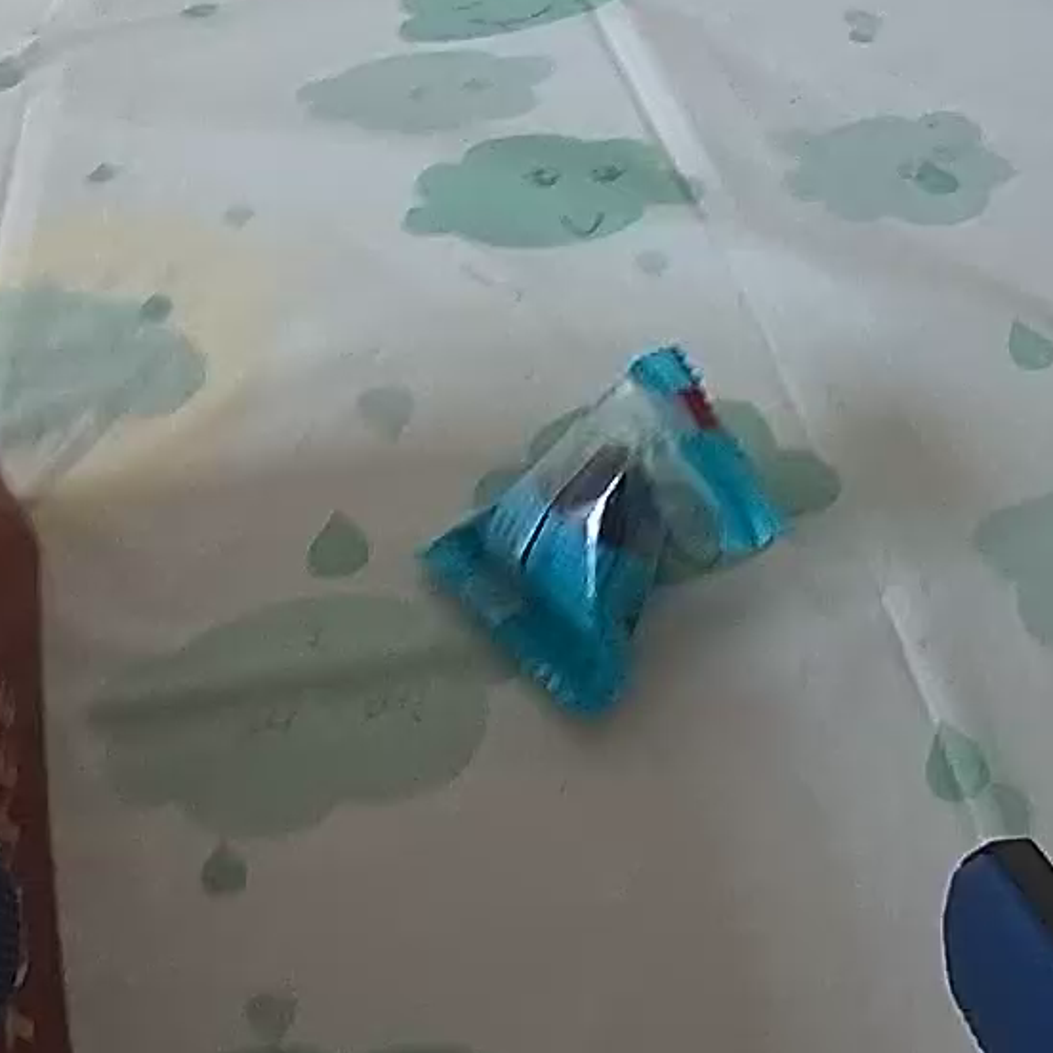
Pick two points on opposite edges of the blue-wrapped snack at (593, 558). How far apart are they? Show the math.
Physical size ≈ 5.1 cm
Edge pixels: (500, 642), (730, 436)
Size in the image = sqrt((730 - 500)^2 + (642 - 436)^2) = 309 px
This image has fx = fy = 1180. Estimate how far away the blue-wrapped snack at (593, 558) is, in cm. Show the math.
Distance from the camera = focal length * physical size / size in the image = 1180 * 5.1 / 309 = 19.5 cm
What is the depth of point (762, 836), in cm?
17.5
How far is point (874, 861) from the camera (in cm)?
17.1
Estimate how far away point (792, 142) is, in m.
0.280
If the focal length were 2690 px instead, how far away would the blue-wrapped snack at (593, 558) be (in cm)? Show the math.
Distance from the camera = focal length * physical size / size in the image = 2690 * 5.1 / 309 = 44.4 cm
